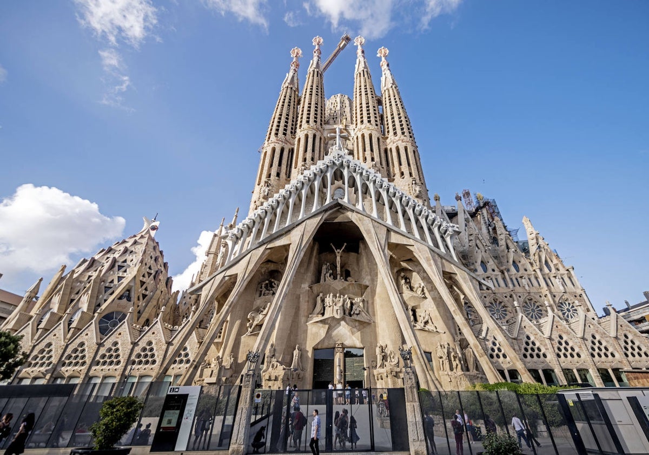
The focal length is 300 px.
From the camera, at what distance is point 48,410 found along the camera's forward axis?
796 cm

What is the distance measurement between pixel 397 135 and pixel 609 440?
94.1ft

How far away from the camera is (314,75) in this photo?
39000mm

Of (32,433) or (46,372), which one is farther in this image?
(46,372)

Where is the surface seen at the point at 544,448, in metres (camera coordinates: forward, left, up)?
(7.21, -5.33, -5.36)

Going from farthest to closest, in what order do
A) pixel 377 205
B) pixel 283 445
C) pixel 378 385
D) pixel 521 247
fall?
pixel 521 247
pixel 377 205
pixel 378 385
pixel 283 445

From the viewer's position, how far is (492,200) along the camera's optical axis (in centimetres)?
4553

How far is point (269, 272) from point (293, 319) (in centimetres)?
463

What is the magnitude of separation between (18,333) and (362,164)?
25.9m

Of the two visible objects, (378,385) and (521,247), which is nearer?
(378,385)

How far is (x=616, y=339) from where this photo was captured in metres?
19.1

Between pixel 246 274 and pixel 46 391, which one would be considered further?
pixel 246 274

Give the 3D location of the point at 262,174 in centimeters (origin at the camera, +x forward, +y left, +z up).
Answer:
(2823, 594, 501)

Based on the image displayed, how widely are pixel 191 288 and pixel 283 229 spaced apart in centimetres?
710

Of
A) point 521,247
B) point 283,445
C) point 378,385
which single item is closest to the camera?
point 283,445

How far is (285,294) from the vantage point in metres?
16.4

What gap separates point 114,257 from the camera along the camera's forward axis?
26.7 meters

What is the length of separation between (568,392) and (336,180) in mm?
18392

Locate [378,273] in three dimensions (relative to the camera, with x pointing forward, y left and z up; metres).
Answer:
(20.47, -3.71, -3.19)

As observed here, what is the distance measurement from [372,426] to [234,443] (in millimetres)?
3506

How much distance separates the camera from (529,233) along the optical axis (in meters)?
29.7

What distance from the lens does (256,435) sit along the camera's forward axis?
7.53m

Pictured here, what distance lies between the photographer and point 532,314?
2386cm
